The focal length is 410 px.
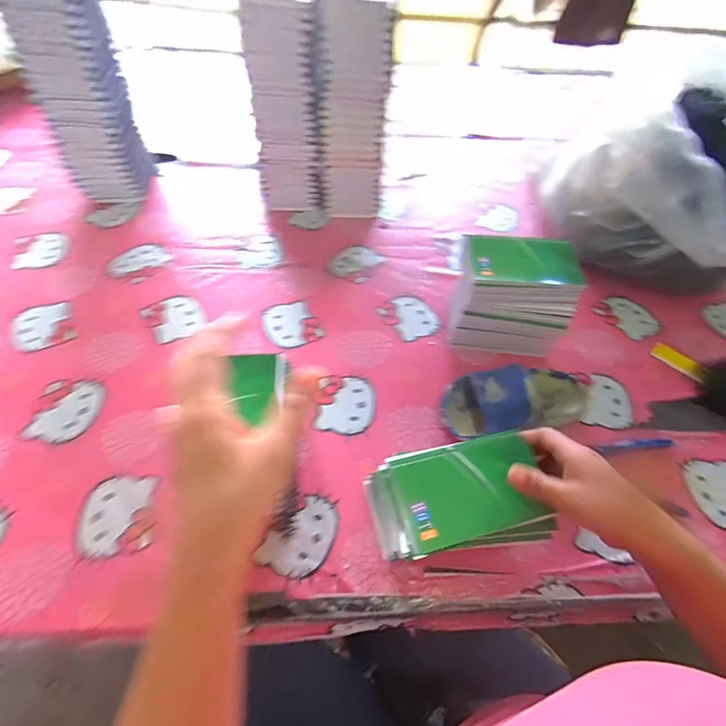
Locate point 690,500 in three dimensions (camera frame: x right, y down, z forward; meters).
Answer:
(0.350, 0.147, 0.442)

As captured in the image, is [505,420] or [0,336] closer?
[505,420]

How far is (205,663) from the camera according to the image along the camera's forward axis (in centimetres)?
24.1

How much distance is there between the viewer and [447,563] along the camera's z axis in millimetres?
398

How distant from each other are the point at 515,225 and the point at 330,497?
21.45 inches

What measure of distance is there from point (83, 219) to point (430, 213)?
0.601 meters

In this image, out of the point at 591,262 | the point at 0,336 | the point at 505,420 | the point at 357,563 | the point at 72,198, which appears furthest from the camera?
the point at 72,198

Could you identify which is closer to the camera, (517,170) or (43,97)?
(43,97)

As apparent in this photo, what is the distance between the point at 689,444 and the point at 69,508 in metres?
0.679

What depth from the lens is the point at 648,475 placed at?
1.484 ft

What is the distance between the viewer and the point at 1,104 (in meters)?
0.825

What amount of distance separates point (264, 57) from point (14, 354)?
0.498 metres

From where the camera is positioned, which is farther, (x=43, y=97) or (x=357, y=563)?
(x=43, y=97)

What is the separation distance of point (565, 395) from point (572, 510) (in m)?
0.202

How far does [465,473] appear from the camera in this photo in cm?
37.1

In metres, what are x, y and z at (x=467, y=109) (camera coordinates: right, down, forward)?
(0.316, -0.765, 1.248)

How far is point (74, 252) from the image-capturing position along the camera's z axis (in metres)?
0.620

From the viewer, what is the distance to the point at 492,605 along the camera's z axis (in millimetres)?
381

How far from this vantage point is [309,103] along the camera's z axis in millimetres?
581

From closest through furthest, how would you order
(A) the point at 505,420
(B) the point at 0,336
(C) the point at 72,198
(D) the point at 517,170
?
(A) the point at 505,420 < (B) the point at 0,336 < (C) the point at 72,198 < (D) the point at 517,170

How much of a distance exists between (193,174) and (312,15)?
1.230 ft

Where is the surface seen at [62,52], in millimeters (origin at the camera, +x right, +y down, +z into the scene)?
(-399, -412, 549)

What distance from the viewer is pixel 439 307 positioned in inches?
23.24
